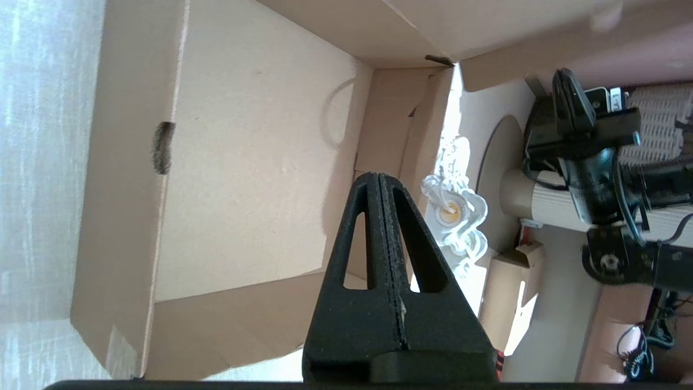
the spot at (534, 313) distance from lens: 1.019 m
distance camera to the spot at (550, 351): 0.985 m
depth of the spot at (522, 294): 0.892 m
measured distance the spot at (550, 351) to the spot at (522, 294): 0.244 m
